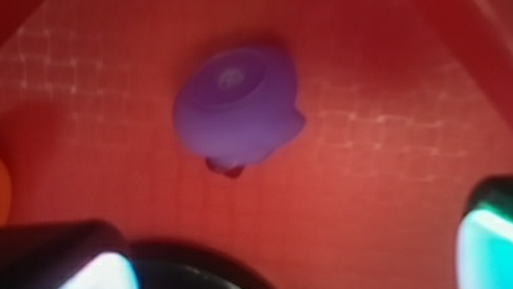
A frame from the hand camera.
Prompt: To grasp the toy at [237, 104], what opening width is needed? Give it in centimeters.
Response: 3.1 cm

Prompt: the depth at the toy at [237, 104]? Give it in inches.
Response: 4.0 in

